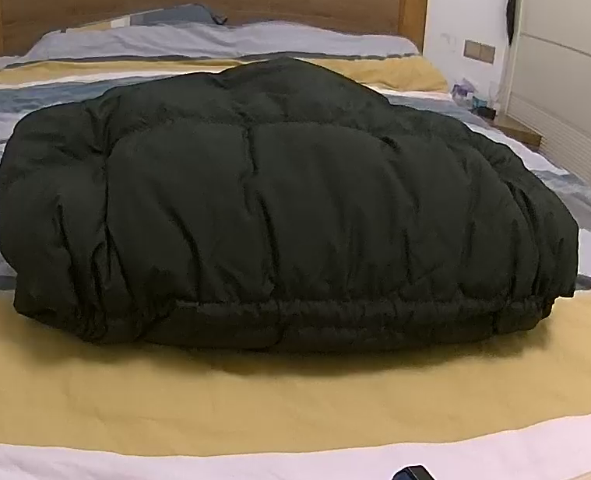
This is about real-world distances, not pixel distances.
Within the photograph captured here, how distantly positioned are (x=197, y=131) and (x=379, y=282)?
0.176 meters

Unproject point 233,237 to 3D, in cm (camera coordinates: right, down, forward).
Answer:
(-4.1, -0.2, 31.6)

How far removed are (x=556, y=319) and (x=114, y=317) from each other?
43.8 centimetres

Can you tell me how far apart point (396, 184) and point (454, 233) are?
58 millimetres

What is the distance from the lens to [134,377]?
0.312 metres

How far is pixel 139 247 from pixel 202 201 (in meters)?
0.053

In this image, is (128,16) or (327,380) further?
(128,16)

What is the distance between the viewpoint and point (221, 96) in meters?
0.430

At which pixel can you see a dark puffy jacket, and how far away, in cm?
(274, 209), 32.7 cm

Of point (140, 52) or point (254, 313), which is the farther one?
point (140, 52)

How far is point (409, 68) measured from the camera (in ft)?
5.178

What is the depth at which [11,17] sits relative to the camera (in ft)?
5.178

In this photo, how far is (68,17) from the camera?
1.636 metres

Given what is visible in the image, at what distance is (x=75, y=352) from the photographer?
0.322m

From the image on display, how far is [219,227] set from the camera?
315 mm

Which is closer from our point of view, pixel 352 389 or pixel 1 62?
pixel 352 389

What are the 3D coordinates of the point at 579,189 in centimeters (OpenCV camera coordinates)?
(62.9, -13.7, 91.6)

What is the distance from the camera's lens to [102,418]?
27.5 centimetres

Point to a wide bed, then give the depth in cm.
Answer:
(96, 412), 27.8 cm
